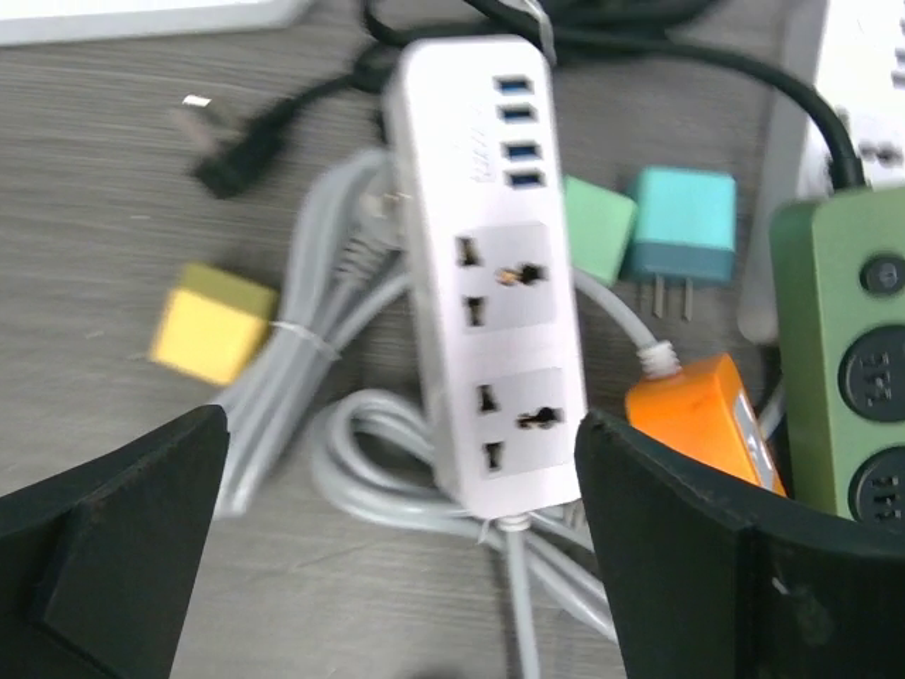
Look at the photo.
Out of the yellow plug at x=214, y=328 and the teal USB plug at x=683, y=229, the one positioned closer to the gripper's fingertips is the yellow plug.
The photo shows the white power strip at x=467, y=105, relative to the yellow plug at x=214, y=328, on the right.
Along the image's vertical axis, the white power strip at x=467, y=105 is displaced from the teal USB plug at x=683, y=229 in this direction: up.
